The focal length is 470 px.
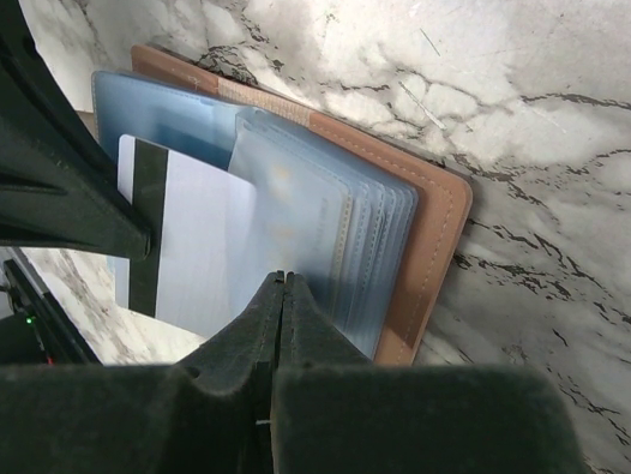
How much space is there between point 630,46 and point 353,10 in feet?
0.224

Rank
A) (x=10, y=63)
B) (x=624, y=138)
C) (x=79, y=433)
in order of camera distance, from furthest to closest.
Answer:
(x=10, y=63), (x=624, y=138), (x=79, y=433)

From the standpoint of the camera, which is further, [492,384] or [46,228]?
[46,228]

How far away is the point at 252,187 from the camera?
15.5 centimetres

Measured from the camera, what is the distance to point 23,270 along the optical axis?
510mm

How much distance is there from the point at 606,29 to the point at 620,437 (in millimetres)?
94

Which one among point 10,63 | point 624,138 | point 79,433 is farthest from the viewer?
point 10,63

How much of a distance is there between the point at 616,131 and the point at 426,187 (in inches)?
1.72

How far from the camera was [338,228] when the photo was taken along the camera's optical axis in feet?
0.427

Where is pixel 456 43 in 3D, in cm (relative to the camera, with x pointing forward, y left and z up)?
(11.2, -3.4, 4.6)

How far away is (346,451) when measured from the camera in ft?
0.100

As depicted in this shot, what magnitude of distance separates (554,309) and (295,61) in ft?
0.339

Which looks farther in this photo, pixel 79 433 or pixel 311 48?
pixel 311 48

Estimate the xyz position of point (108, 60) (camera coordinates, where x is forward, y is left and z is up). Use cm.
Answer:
(23.2, 10.4, 8.9)

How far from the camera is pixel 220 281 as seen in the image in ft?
0.609

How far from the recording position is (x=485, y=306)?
130 millimetres

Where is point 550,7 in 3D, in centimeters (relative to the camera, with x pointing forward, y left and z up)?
(9.6, -4.9, 4.8)

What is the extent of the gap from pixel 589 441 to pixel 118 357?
13.27 inches

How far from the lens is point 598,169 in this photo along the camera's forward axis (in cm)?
10.0

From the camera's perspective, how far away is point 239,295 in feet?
0.594

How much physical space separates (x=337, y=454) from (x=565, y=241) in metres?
0.098

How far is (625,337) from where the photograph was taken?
0.352 feet

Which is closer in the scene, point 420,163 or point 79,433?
point 79,433
